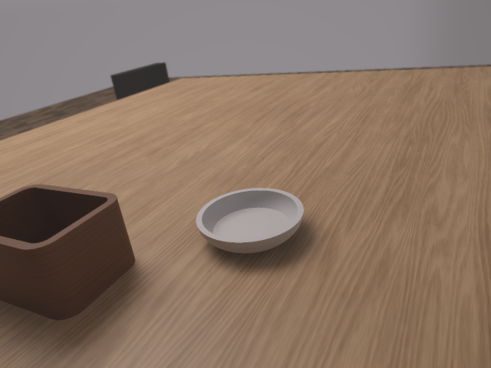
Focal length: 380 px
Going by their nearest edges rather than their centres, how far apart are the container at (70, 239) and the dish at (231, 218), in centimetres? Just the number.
4.6

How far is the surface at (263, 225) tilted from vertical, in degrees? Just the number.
90

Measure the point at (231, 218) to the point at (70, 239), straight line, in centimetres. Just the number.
11.8

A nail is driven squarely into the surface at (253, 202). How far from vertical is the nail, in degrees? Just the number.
54

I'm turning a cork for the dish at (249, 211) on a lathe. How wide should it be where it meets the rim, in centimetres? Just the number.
6.9

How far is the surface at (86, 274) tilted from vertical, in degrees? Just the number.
0

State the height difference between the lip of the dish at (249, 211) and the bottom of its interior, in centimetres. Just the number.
1.2

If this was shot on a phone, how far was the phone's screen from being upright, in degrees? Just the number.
25

